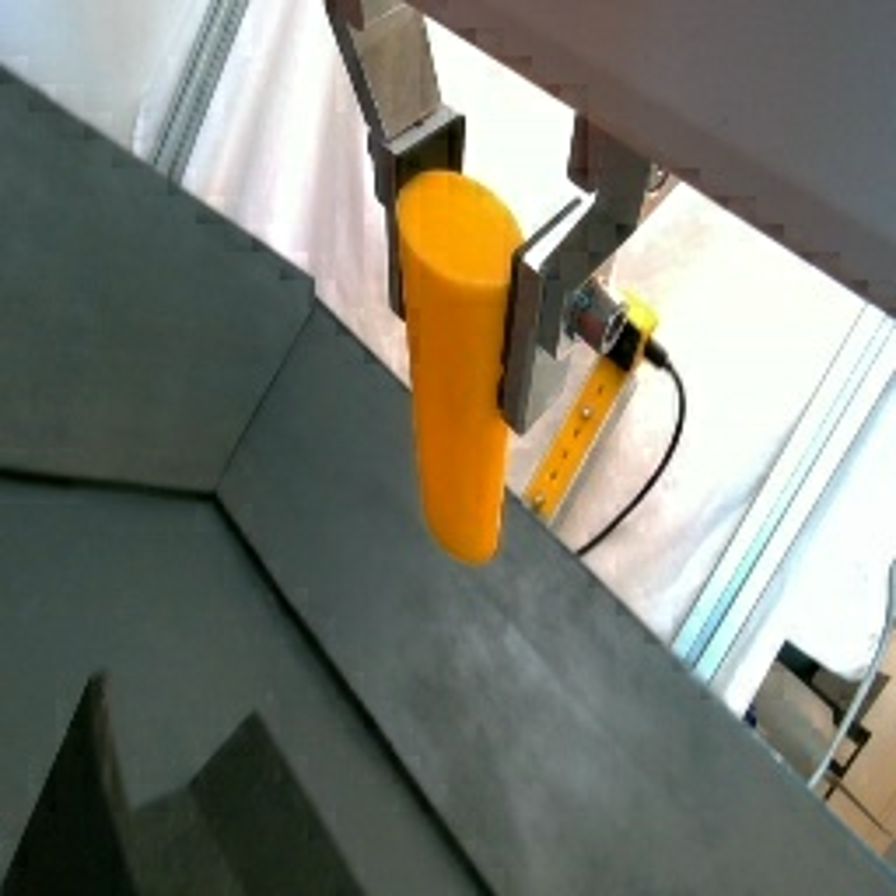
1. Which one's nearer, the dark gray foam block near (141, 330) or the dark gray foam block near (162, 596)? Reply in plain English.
The dark gray foam block near (162, 596).
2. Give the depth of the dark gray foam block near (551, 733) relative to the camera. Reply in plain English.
0.397 meters, roughly.
